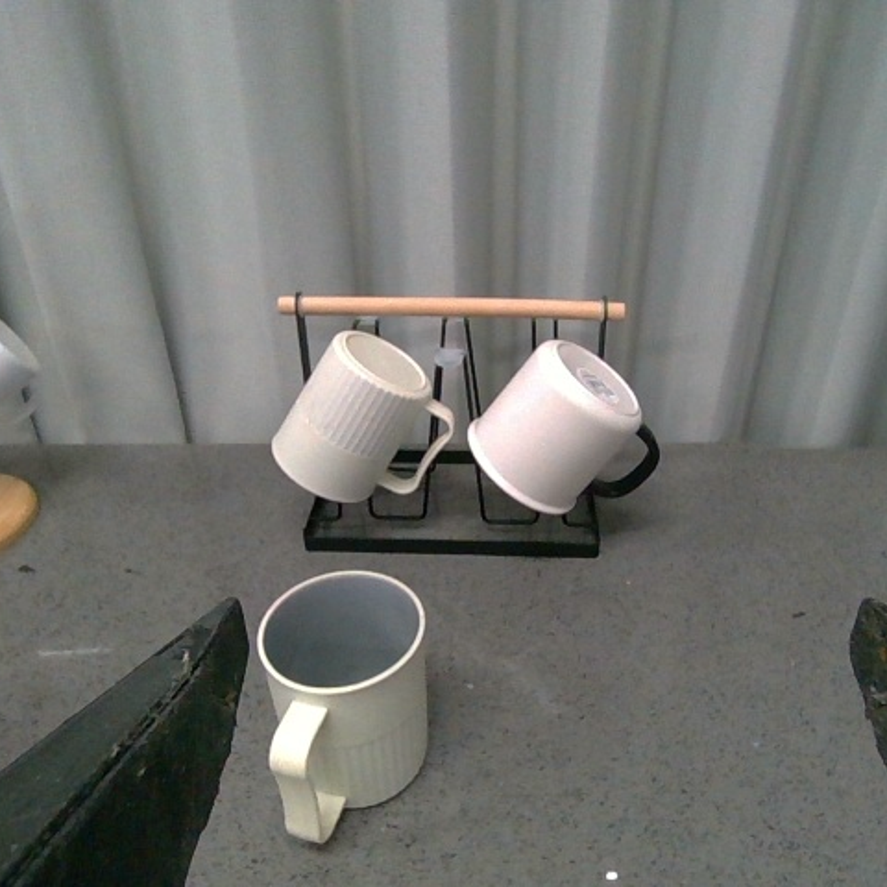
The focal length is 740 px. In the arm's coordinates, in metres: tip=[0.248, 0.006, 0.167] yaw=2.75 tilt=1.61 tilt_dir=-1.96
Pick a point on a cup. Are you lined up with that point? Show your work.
Cup: at (342, 699)
Where the gripper would land, going straight down: below the image
Offset right in the image ≈ -0.073 m
Offset up in the image ≈ 0.160 m
Image right, in the arm's axes = (cos(yaw), sin(yaw)) = (cos(2.75), sin(2.75)) = (-0.924, 0.382)
Image up, in the arm's axes = (-sin(yaw), cos(yaw)) = (-0.382, -0.924)
Move = offset right * image right + offset up * image up = -0.073 * (-0.924, 0.382) + 0.160 * (-0.382, -0.924) = (0.006, -0.176) m
New position = tip + move = (0.248, 0.006) + (0.006, -0.176) = (0.254, -0.170) m
Length of the move = sqrt(0.006^2 + (-0.176)^2) = 0.176 m
Lined up (within 0.02 m)? 0.176 >= 0.02, so no
